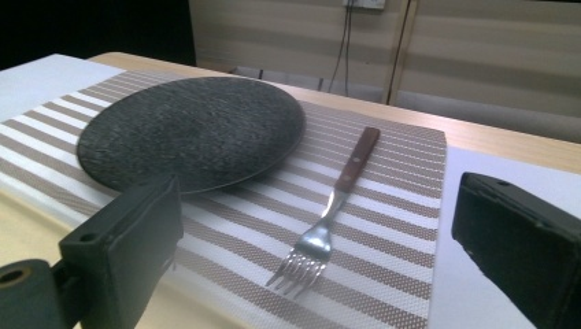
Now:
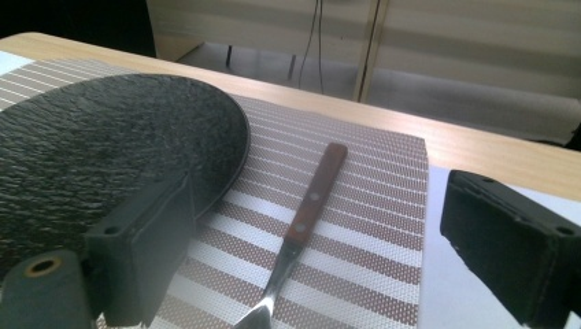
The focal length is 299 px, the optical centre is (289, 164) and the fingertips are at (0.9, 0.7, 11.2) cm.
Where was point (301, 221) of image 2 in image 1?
[347, 174]
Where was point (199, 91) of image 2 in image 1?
[261, 89]
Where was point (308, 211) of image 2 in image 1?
[352, 169]
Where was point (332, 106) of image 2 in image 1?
[364, 107]
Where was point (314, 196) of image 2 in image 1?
[356, 159]
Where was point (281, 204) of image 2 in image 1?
[330, 167]
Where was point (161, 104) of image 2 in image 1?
[231, 99]
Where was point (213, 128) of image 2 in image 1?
[274, 114]
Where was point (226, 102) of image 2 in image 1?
[284, 95]
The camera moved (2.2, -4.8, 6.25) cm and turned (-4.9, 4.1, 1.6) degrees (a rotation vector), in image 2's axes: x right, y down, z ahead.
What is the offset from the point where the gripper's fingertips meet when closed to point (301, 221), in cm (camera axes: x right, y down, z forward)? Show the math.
In image 1: (347, 174)
Lens distortion: small
With the camera's turn undone = (347, 174) rotated by (4.9, -4.1, -1.6) degrees = (325, 147)
Disparity in y = 147 - 221 = -74 px
Pixels from centre = 147 - 164 = -17 px
Depth = (focal length · move down - pixels from centre · move ahead) / disparity = (299 · (-4.8) - (-17) · 6.25) / (-74) = (-1435.2 - (-106.25)) / (-74) = -1328.95 / (-74) = 18.0 cm
Right of the camera = (x - centre x) · depth / focal length = (301 - 289) · 18.0 / 299 = 0.7 cm
Down from the camera = (y - centre y) · depth / focal length = (221 - 164) · 18.0 / 299 = 3.4 cm
From the fingertips = (right, down, depth) - fingertips = (0.7, 3.4, 18.0) - (0.9, 0.7, 11.2) = (-0.2, 2.7, 6.8) cm
Between the fingers? no
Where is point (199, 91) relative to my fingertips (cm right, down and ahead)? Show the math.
In image 1: (261, 89)
Lens distortion: small
With the camera's turn undone = (261, 89) rotated by (4.9, -4.1, -1.6) degrees = (236, 61)
Disparity in x = 236 - 199 = 37 px
Pixels from centre = 236 - 289 = -53 px
Depth = (focal length · move right - pixels from centre · move ahead) / disparity = (299 · 2.2 - (-53) · 6.25) / 37 = (657.8 - (-331.25)) / 37 = 989.05 / 37 = 26.7 cm
Right of the camera = (x - centre x) · depth / focal length = (199 - 289) · 26.7 / 299 = -8.0 cm
Down from the camera = (y - centre y) · depth / focal length = (91 - 164) · 26.7 / 299 = -6.5 cm
From the fingertips = (right, down, depth) - fingertips = (-8.0, -6.5, 26.7) - (0.9, 0.7, 11.2) = (-8.9, -7.2, 15.5) cm
Between the fingers? no
